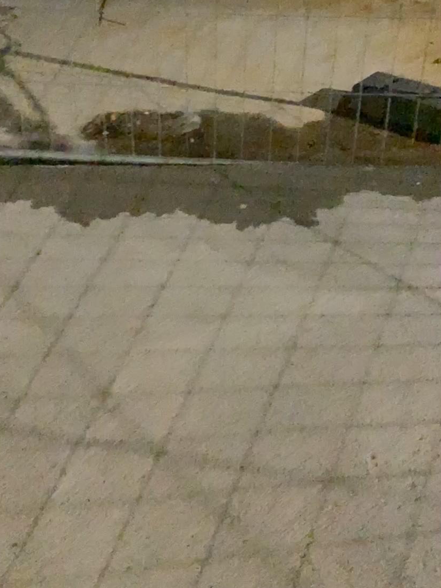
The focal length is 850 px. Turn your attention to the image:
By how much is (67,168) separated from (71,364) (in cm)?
117

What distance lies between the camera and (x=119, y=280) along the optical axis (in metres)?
2.54

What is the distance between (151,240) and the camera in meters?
2.72

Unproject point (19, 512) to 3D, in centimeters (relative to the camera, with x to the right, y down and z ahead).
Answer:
(-42, 45, 183)

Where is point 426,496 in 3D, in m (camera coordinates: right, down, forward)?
(0.43, 0.42, 1.83)

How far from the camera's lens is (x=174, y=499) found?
185cm

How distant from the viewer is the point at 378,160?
10.5 ft

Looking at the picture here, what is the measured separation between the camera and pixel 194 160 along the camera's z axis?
3211 millimetres

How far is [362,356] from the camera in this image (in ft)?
7.27

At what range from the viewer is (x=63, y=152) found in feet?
10.8

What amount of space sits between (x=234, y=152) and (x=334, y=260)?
871mm

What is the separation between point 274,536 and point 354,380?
522mm

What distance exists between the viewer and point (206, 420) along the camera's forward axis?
6.71 feet

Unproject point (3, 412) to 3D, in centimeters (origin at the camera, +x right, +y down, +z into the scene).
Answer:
(-52, 28, 208)

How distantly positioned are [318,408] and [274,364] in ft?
0.64

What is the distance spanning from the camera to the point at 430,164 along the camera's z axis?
3147 millimetres
